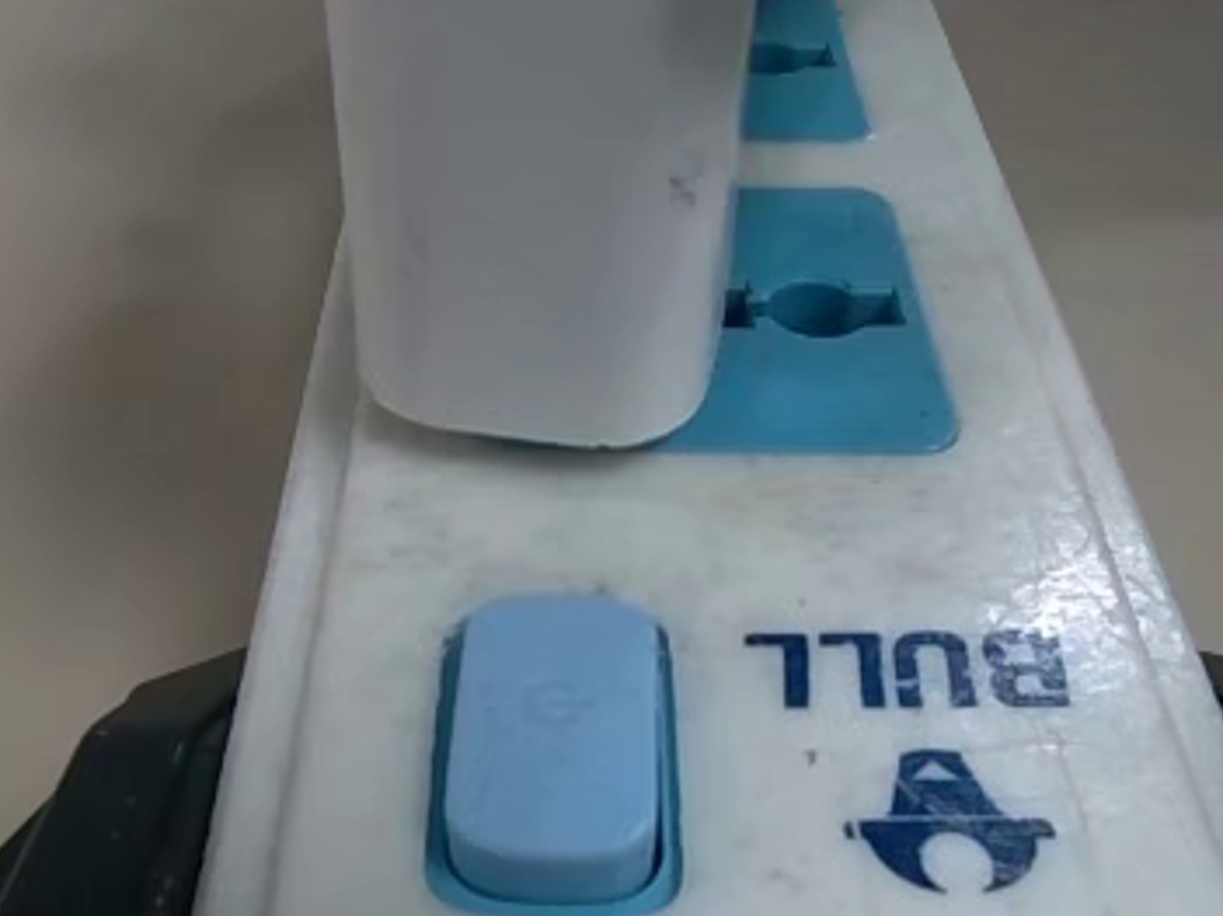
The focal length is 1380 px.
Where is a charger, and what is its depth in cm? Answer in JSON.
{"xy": [527, 81], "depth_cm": 7.0}
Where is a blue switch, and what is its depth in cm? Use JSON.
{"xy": [559, 754], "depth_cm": 7.1}
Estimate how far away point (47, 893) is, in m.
0.067
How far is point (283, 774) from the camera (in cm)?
7.3
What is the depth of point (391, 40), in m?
0.070
